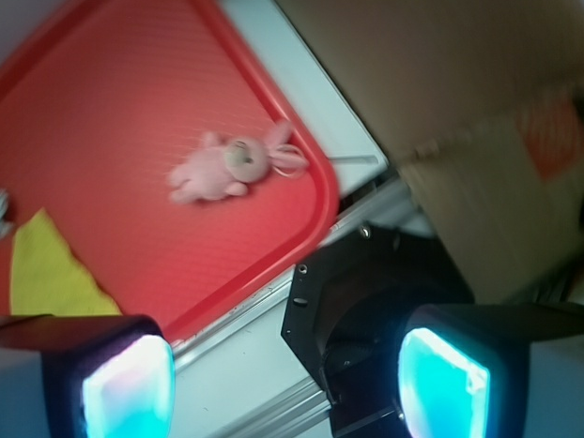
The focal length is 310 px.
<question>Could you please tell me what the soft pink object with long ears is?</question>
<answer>A plush bunny toy</answer>
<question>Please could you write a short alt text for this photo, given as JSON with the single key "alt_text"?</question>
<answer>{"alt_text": "A small pink plush bunny lying on a red tray, with a yellow item at the left and cardboard at the upper right."}</answer>
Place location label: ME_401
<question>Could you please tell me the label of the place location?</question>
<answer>ME_401</answer>
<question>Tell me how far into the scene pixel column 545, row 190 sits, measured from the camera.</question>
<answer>26.7 centimeters</answer>
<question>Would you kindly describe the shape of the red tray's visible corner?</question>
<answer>The visible corner of the red tray is rounded.</answer>
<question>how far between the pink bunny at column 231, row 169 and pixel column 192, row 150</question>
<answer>5.4 centimeters</answer>
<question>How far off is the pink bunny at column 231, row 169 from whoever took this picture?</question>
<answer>23.7 centimeters</answer>
